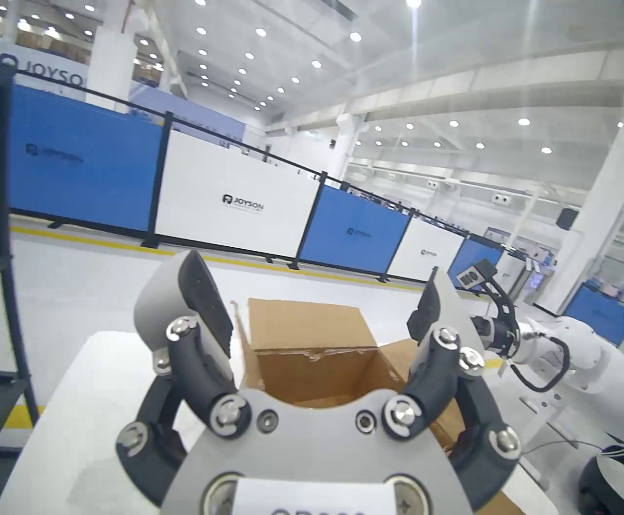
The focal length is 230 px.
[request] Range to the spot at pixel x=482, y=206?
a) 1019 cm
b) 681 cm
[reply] b
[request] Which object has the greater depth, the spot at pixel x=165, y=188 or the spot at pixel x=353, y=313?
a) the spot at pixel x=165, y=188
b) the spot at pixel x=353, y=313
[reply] a
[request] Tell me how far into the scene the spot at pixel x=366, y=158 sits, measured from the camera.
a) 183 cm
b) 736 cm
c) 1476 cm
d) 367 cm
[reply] b
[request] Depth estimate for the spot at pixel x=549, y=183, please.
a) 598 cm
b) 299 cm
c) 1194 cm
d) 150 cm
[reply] a
